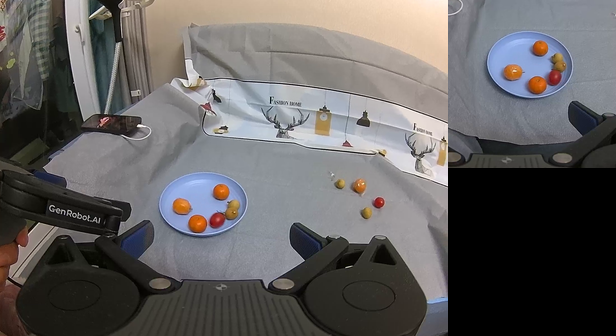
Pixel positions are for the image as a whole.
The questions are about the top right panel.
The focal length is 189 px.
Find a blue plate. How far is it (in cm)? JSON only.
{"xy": [503, 52], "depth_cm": 46.8}
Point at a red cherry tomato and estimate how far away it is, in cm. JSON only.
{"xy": [554, 77], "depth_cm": 39.3}
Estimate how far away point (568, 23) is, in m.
0.556
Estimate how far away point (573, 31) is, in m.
0.533
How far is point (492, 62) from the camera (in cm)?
43.9
